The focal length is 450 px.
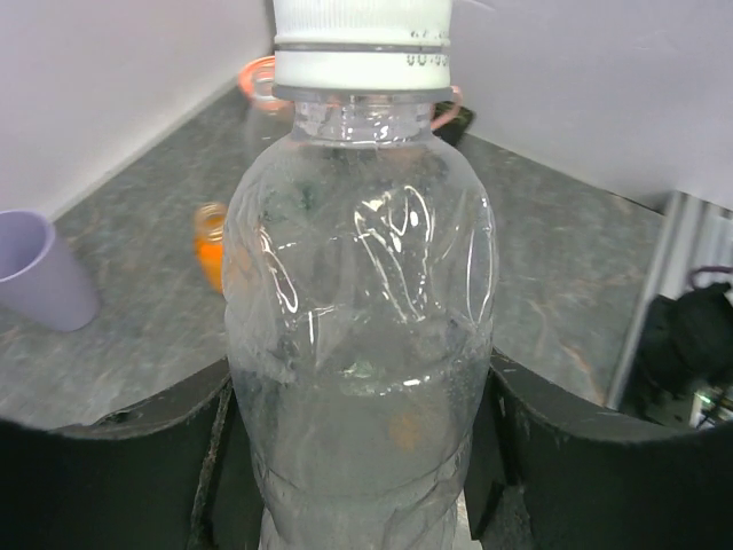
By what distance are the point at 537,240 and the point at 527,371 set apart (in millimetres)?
544

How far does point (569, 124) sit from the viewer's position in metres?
0.678

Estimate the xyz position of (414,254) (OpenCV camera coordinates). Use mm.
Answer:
(7, -3, 73)

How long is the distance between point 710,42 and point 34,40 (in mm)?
783

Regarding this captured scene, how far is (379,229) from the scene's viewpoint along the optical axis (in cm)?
7.1

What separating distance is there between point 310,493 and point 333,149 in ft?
0.199

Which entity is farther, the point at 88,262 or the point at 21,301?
the point at 88,262

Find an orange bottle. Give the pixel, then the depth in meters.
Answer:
(210, 243), 0.470 meters

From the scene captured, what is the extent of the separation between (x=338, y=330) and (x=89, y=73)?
685 millimetres

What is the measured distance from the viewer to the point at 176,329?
20.29 inches

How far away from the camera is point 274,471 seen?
0.082 meters

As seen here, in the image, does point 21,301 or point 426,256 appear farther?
point 21,301

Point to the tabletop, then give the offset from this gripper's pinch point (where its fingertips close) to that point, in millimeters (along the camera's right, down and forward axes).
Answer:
(550, 264), offset (234, -35, 437)

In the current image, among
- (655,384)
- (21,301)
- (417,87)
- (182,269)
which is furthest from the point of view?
(182,269)

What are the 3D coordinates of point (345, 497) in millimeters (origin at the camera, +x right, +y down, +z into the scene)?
(-5, 40, 80)

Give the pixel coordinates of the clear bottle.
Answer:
(357,344)

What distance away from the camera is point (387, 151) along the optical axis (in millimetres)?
74

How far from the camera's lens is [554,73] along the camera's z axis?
2.085 feet

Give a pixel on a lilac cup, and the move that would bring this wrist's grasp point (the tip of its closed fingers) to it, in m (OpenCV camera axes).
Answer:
(40, 269), offset (-0.310, -0.025, 0.266)

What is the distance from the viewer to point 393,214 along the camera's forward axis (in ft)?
0.237

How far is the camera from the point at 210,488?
0.079 m
